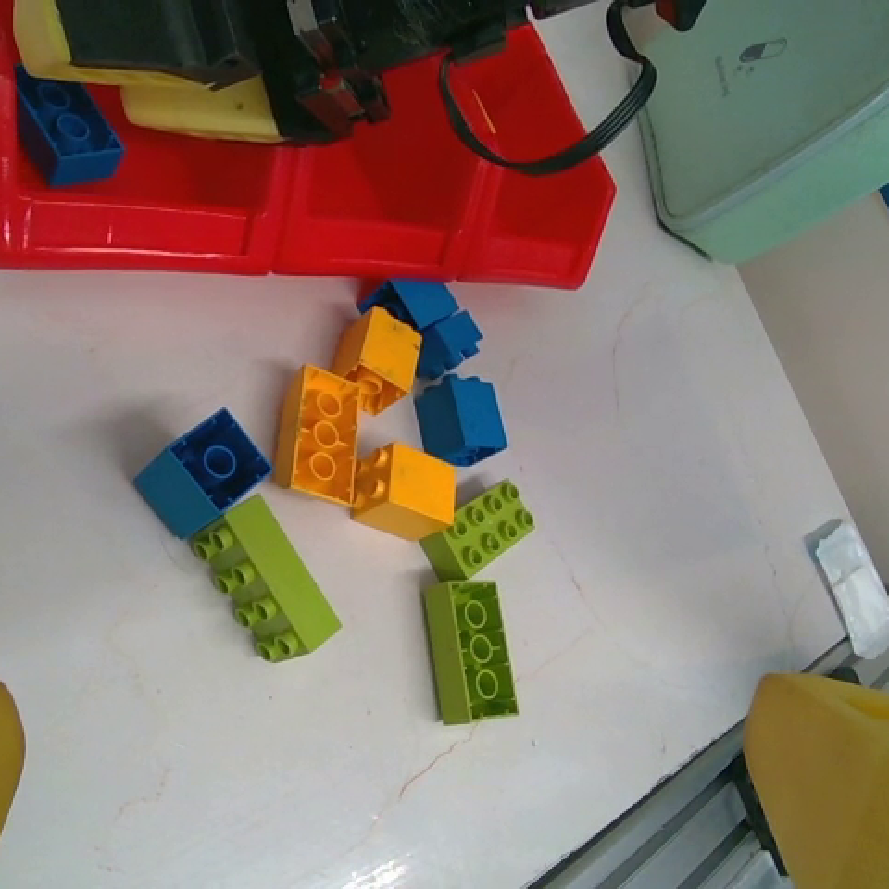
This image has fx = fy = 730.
Query: Sliding the lime long brick at pixel x=247, y=550 toward the blue square brick at pixel x=462, y=425? Push it right or left, as the camera sees it?
Result: right
Query: The arm must reach the blue square brick at pixel x=462, y=425, starting from the blue lego at pixel x=210, y=467; which direction across the image is that, right or left?
Result: right
Query: Dragging the blue lego at pixel x=210, y=467 to the right in the image: away from the centre or toward the centre?
Result: toward the centre
